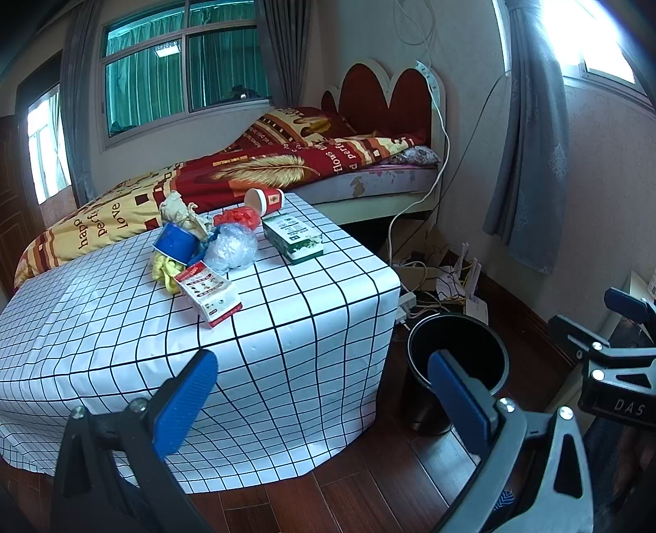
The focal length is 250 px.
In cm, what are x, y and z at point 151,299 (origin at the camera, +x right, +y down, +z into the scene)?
(-26.6, 3.2, 33.2)

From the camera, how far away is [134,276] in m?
0.400

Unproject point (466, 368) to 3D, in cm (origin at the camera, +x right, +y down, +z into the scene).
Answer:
(38.7, 23.4, 55.0)

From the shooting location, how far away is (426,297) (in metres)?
0.945

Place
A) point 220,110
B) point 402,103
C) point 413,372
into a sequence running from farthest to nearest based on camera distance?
1. point 220,110
2. point 402,103
3. point 413,372

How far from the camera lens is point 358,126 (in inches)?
54.88

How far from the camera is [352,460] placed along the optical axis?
0.480 metres

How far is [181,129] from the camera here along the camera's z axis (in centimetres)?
159.7

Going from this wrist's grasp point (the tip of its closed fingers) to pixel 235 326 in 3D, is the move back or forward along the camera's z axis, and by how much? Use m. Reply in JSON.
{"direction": "forward", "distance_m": 0.144}

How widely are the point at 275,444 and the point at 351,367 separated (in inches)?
10.36

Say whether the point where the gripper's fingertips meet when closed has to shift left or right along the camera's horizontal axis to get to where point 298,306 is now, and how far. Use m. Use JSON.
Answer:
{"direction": "left", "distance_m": 0.025}

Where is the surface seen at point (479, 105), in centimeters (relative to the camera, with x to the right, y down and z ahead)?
(63.6, -69.3, 66.2)

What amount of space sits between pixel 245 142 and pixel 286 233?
159.7cm

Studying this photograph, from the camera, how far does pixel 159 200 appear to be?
0.628 metres

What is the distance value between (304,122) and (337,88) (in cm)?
53.7

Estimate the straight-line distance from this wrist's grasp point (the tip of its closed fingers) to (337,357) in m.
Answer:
0.240

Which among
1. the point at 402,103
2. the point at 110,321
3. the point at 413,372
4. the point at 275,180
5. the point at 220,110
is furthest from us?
the point at 220,110

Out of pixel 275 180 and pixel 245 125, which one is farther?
pixel 245 125

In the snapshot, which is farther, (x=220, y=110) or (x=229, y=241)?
(x=220, y=110)

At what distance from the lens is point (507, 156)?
536 millimetres

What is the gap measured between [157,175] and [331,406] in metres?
1.511

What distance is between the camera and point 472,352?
20.77 inches

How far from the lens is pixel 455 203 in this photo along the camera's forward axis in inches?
38.97

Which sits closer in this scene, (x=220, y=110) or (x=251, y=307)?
(x=251, y=307)

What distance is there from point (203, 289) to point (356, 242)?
0.252m

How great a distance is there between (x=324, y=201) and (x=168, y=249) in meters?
0.610

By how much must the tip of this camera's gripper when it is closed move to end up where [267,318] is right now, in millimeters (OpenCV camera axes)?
(-60, 10, 153)
